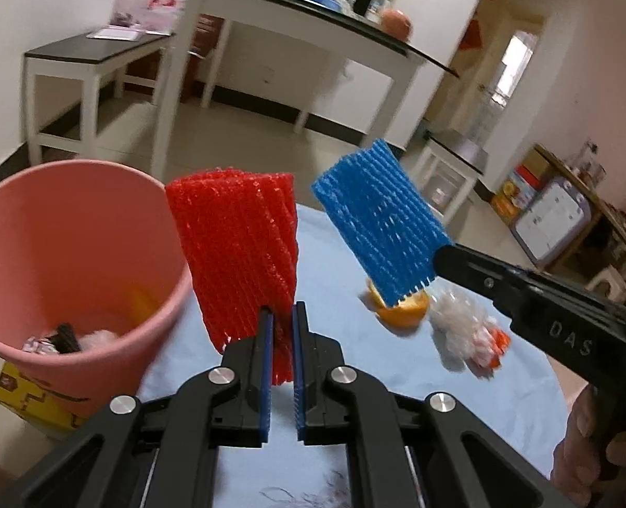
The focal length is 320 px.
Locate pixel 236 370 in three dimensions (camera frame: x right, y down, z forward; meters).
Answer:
(-0.020, 0.032, 0.081)

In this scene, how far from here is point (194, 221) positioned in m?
0.115

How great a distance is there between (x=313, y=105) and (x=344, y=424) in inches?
82.89

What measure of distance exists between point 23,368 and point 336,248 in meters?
0.330

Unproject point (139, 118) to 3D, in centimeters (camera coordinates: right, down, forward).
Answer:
(-86.3, -67.6, 133.0)

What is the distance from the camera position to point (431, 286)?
15.88 inches

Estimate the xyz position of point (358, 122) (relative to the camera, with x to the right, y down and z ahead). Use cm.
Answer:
(32.6, -89.0, 204.7)

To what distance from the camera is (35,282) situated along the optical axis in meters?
0.256

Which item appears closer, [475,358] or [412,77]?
[475,358]

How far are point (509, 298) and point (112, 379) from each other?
0.809 feet

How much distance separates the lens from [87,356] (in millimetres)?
145

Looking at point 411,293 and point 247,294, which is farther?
point 411,293

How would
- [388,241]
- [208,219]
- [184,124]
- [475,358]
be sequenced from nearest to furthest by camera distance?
[208,219], [388,241], [475,358], [184,124]

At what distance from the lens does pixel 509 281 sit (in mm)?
126

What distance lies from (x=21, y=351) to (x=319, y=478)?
211 millimetres

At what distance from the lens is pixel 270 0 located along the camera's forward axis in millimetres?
581

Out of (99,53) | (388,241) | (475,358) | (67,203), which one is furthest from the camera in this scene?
(99,53)

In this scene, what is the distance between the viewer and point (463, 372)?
1.029 feet

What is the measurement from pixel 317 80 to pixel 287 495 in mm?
2056

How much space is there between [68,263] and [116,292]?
0.068 metres

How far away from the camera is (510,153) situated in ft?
7.688

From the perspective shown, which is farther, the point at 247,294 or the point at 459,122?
the point at 459,122

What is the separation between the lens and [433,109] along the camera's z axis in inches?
124.21
